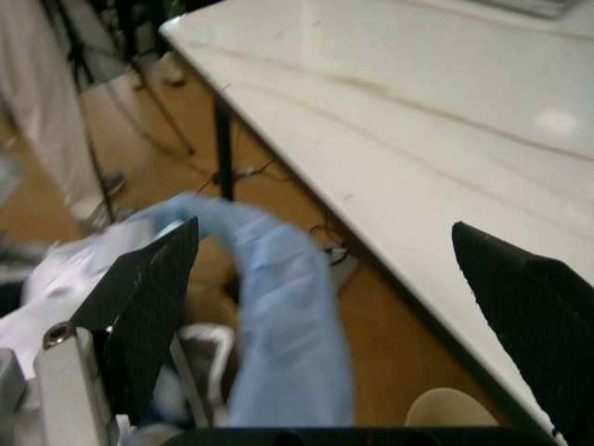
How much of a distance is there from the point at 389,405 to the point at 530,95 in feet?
2.651

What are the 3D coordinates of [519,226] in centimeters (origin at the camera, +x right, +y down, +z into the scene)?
(21.2, 0.2, 28.1)

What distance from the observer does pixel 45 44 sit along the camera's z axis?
3.534 ft

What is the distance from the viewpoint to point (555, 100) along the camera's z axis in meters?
0.392

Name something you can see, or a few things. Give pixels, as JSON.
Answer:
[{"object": "blue liner", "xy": [278, 307]}]

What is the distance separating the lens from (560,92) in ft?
1.320

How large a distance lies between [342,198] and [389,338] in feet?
2.908

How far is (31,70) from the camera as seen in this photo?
106.4 cm

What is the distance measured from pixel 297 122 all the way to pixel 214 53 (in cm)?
27.8

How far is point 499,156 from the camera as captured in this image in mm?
340

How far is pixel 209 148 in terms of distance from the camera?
1.795 meters

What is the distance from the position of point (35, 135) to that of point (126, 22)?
142.0 cm

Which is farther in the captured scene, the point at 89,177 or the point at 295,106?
the point at 89,177

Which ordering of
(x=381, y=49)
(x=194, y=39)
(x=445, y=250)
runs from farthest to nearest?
(x=194, y=39) → (x=381, y=49) → (x=445, y=250)

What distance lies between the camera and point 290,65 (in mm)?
527

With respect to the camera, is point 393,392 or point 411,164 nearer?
point 411,164

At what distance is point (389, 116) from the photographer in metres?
0.407

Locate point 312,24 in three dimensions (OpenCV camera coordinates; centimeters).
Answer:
(3.7, -31.3, 63.1)
